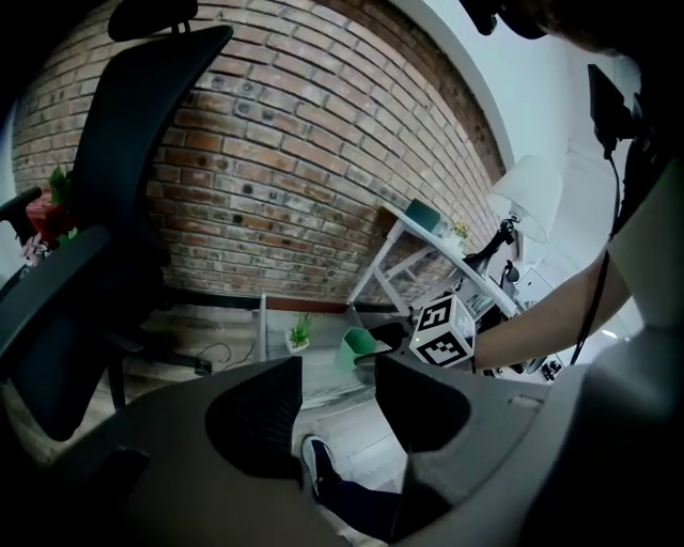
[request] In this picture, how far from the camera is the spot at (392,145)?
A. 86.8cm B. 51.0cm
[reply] B
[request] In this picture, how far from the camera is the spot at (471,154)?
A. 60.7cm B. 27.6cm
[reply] A
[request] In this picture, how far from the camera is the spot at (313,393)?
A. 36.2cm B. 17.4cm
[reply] A
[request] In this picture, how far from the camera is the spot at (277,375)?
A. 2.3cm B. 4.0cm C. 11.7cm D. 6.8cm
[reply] D
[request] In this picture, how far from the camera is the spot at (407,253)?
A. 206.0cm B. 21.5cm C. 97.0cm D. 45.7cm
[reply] C
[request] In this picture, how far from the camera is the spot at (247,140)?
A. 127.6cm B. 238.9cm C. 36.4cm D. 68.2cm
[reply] C
